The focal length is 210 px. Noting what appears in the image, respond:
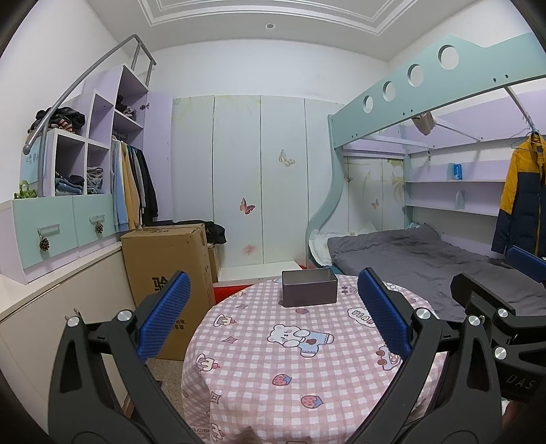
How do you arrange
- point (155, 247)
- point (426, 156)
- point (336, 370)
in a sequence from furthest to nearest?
point (426, 156) > point (155, 247) > point (336, 370)

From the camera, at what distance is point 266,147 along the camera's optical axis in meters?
1.68

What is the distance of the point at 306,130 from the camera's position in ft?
5.67

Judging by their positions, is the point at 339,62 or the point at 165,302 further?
the point at 339,62

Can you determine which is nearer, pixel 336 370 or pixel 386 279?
pixel 336 370

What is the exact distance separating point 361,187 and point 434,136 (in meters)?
0.91

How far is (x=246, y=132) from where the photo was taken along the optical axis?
5.403 ft

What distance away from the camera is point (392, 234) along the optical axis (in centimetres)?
155.2

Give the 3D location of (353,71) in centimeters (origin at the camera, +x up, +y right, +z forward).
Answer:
(149.1, 84.6, 179.2)

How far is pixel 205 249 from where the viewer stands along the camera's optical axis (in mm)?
1182

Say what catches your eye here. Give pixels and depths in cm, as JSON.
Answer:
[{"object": "tabletop", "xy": [307, 376], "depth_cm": 26.2}, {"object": "cardboard carton", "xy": [167, 266], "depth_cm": 93.4}, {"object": "grey rectangular box", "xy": [310, 288], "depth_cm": 49.5}]

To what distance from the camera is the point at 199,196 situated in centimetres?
161.9

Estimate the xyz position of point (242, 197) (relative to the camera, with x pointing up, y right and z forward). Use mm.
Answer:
(104, -255, 1681)

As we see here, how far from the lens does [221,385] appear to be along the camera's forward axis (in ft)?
0.79

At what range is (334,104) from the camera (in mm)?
1760

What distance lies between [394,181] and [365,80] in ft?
3.74

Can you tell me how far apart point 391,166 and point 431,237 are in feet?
2.69

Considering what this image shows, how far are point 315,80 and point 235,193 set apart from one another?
51.64 inches
